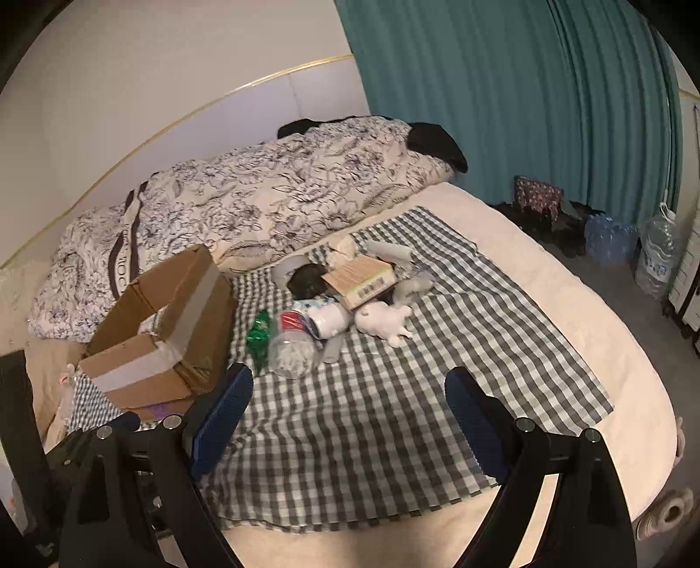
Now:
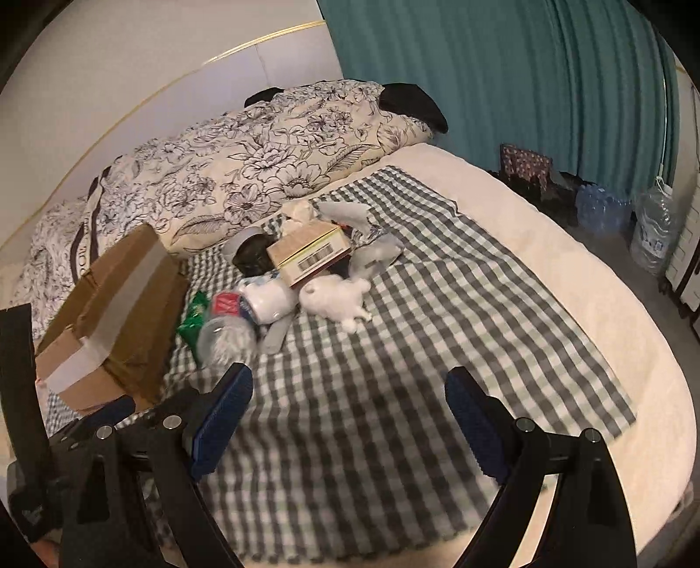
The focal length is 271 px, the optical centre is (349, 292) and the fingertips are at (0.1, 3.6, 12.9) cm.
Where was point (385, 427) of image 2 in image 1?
[426, 414]
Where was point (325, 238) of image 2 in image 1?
[379, 274]
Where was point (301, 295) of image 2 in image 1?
[357, 317]
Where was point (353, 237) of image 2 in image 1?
[396, 272]
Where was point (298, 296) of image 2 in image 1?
[353, 317]
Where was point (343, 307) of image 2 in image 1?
[390, 327]
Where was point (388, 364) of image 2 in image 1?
[426, 369]
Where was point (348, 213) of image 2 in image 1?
[393, 252]
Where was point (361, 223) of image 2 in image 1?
[404, 262]
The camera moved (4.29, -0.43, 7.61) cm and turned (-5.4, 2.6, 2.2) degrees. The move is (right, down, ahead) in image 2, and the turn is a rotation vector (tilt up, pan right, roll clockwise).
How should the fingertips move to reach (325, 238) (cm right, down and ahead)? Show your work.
In image 1: (379, 274)
Lens distortion: small
Corrected for the turn = (379, 274) rotated by (5.4, -2.6, -2.2) degrees = (366, 247)
Disparity in x = 366 - 325 = 41 px
Pixels from centre = 366 - 349 = 17 px
Depth = (focal length * move right - pixels from centre * move ahead) / disparity = (271 * 4.29 - 17 * 7.61) / 41 = (1162.59 - 129.37) / 41 = 1033.22 / 41 = 25.2 cm
Right of the camera = (x - centre x) * depth / focal length = (325 - 349) * 25.2 / 271 = -2.2 cm
Down from the camera = (y - centre y) * depth / focal length = (238 - 292) * 25.2 / 271 = -5.0 cm
From the fingertips = (right, down, depth) - fingertips = (-2.2, -5.0, 25.2) - (0.1, 3.6, 12.9) = (-2.3, -8.6, 12.3) cm
Is that point where the fingertips would close? no
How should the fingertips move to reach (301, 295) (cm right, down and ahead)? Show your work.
In image 1: (357, 317)
Lens distortion: small
Corrected for the turn = (357, 317) rotated by (5.4, -2.6, -2.2) degrees = (345, 291)
Disparity in x = 345 - 301 = 44 px
Pixels from centre = 345 - 349 = -4 px
Depth = (focal length * move right - pixels from centre * move ahead) / disparity = (271 * 4.29 - (-4) * 7.61) / 44 = (1162.59 - (-30.44)) / 44 = 1193.03 / 44 = 27.1 cm
Right of the camera = (x - centre x) * depth / focal length = (301 - 349) * 27.1 / 271 = -4.8 cm
Down from the camera = (y - centre y) * depth / focal length = (295 - 292) * 27.1 / 271 = 0.3 cm
From the fingertips = (right, down, depth) - fingertips = (-4.8, 0.3, 27.1) - (0.1, 3.6, 12.9) = (-4.9, -3.3, 14.2) cm
Is that point where the fingertips would close? no
